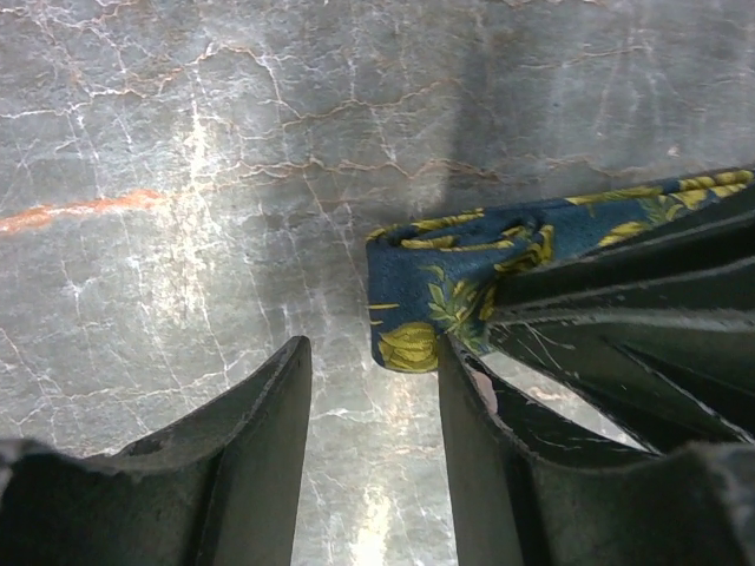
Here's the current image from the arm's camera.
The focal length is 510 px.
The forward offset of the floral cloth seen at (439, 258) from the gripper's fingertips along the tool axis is 1.5 cm.
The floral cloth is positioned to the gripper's right.
